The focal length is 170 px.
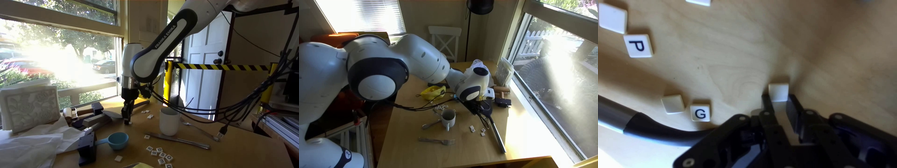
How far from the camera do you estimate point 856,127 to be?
0.354ft

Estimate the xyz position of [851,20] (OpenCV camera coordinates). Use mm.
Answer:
(83, -53, 139)

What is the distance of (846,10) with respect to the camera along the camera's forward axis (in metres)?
0.136

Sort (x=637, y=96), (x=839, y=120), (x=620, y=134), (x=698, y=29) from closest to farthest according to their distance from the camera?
1. (x=839, y=120)
2. (x=698, y=29)
3. (x=637, y=96)
4. (x=620, y=134)

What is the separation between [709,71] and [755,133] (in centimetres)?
7.3

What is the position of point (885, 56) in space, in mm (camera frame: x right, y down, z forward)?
(121, -26, 152)

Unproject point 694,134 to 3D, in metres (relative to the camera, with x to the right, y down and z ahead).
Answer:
(-0.053, 0.048, 0.168)

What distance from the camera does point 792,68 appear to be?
0.517 ft

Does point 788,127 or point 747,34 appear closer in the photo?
point 747,34

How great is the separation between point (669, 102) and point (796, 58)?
0.428 ft

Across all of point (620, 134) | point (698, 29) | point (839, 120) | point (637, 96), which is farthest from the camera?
point (620, 134)

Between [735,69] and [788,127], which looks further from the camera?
[788,127]

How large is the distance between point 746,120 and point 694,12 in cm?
9.4

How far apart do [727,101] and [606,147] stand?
0.511ft

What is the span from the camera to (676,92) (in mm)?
169

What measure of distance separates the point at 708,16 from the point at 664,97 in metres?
0.090

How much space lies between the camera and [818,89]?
16.7 cm

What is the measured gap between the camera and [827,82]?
164mm

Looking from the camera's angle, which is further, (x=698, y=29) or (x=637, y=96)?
(x=637, y=96)

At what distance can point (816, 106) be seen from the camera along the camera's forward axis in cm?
17.6

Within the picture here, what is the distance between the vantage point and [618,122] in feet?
0.491

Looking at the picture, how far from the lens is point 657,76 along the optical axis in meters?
0.161

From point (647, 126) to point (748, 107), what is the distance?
0.096 m
